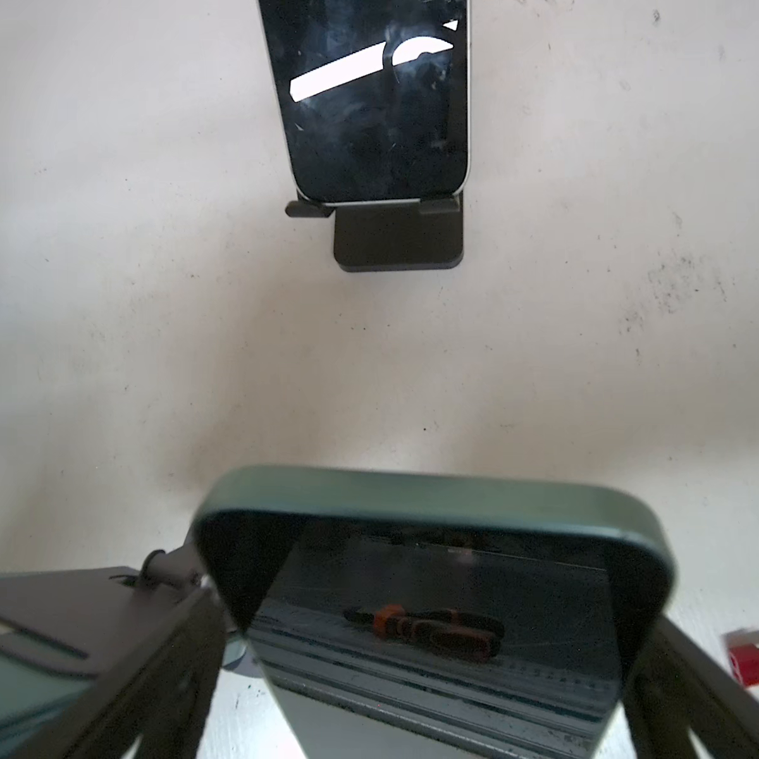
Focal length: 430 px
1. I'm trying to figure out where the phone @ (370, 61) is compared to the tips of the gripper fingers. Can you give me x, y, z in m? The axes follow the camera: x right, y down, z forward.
[-0.016, -0.155, 0.060]
